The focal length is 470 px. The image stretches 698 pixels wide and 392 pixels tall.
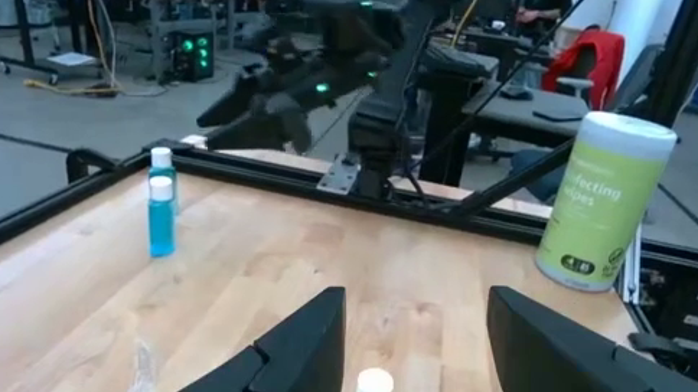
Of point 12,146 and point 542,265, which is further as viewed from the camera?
point 12,146

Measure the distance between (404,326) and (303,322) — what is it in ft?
1.390

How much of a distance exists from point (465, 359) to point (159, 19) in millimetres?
5194

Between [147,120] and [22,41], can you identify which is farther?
[22,41]

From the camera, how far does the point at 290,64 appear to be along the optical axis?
487 millimetres

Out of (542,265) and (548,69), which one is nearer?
(542,265)

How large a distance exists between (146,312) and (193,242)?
0.137m

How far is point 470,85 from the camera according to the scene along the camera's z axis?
3.896ft

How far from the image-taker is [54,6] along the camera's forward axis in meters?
4.766

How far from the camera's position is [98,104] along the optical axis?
3951 millimetres

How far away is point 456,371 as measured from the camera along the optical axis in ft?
1.418

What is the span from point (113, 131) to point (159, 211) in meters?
3.282

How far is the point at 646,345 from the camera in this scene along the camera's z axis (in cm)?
49.0

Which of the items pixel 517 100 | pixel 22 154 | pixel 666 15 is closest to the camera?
pixel 517 100

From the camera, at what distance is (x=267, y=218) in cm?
67.1

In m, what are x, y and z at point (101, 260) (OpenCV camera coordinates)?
(-0.274, 0.072, 0.528)

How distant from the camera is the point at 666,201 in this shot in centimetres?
363.6

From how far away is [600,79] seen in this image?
3.249 meters

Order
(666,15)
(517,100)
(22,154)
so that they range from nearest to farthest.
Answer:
(517,100)
(22,154)
(666,15)

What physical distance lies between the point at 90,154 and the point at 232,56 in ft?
19.401

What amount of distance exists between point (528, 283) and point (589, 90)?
3139mm

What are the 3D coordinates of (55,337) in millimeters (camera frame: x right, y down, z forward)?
(-257, 125, 413)

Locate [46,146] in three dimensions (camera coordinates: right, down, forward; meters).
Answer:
(-1.869, -0.305, 2.995)
